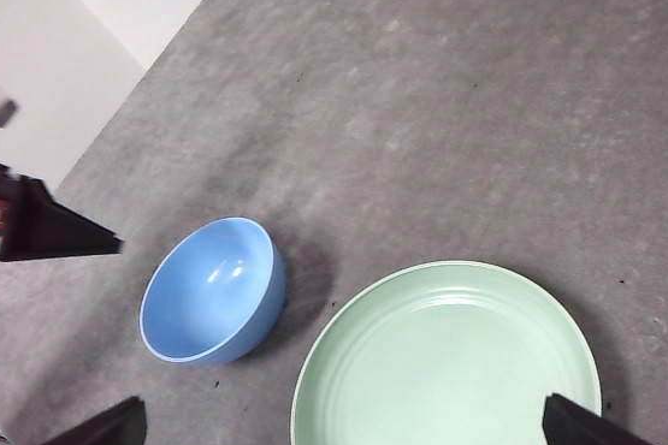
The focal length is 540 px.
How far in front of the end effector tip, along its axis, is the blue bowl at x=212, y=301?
The blue bowl at x=212, y=301 is 0.358m ahead.

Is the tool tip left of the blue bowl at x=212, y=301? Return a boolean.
False

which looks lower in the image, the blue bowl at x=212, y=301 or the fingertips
In the image, the fingertips appear lower than the blue bowl at x=212, y=301.

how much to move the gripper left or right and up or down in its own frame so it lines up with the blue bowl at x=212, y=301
The gripper should go 0.122m left and 0.126m down.

